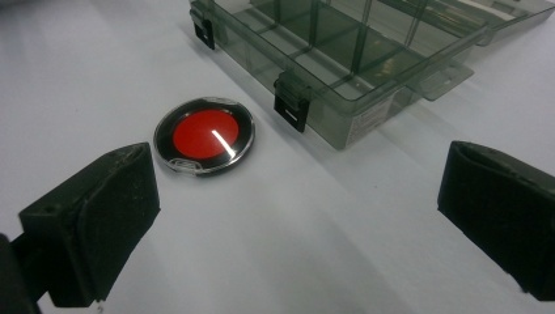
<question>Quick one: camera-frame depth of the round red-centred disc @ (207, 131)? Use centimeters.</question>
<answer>~17.7 cm</answer>
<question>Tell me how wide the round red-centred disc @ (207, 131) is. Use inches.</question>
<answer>~1.6 in</answer>
